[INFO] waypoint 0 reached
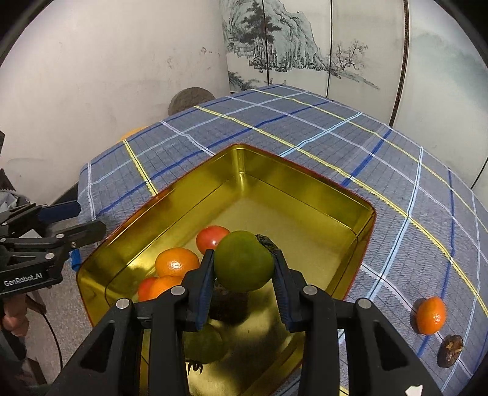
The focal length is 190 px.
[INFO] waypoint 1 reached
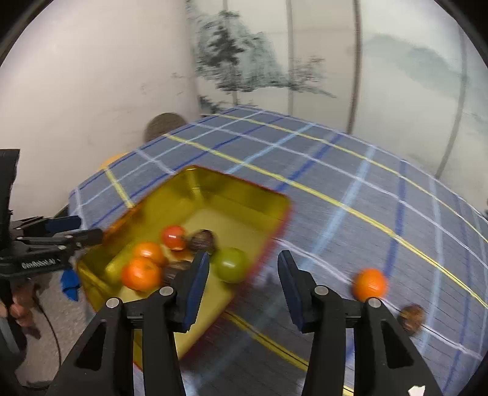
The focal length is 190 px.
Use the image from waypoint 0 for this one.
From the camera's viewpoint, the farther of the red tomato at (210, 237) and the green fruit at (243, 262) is the red tomato.
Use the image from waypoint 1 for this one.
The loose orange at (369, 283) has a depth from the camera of 14.4 cm.
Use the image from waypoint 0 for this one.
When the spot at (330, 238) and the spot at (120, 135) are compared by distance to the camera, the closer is the spot at (330, 238).
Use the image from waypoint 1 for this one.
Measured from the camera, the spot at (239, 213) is 26.7 cm away.
